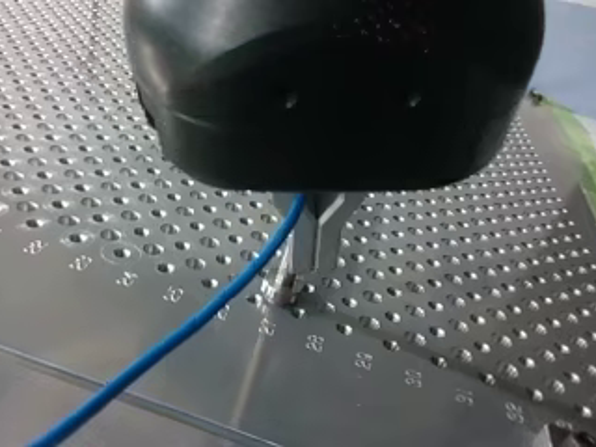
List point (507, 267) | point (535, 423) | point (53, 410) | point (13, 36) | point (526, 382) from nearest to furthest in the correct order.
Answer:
1. point (53, 410)
2. point (535, 423)
3. point (526, 382)
4. point (507, 267)
5. point (13, 36)

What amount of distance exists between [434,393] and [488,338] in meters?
0.055

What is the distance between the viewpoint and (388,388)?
212 millimetres

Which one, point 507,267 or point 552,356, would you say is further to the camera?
point 507,267

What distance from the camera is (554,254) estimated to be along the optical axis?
356 mm

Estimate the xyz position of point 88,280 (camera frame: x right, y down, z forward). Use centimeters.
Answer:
(-8.2, 2.2, 21.8)

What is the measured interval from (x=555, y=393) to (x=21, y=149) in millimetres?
278

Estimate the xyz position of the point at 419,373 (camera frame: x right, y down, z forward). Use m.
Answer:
(0.048, 0.059, 0.224)

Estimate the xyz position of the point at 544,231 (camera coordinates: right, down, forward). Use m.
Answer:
(0.161, 0.006, 0.381)

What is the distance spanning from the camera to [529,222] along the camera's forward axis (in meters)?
0.387

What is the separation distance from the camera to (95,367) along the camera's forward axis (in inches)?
7.15

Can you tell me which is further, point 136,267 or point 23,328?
point 136,267

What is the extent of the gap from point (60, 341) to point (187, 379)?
0.045 m

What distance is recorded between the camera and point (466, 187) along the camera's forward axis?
0.414 meters

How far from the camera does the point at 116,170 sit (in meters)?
0.300

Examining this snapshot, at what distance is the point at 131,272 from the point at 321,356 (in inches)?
3.31

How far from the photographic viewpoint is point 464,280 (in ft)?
0.973

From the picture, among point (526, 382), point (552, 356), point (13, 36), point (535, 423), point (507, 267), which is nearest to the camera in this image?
point (535, 423)

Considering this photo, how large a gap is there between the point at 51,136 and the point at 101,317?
0.155 m

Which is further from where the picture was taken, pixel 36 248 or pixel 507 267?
pixel 507 267

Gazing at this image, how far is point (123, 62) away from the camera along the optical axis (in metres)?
0.456

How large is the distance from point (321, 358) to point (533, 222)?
234 millimetres

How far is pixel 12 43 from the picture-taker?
1.398 ft
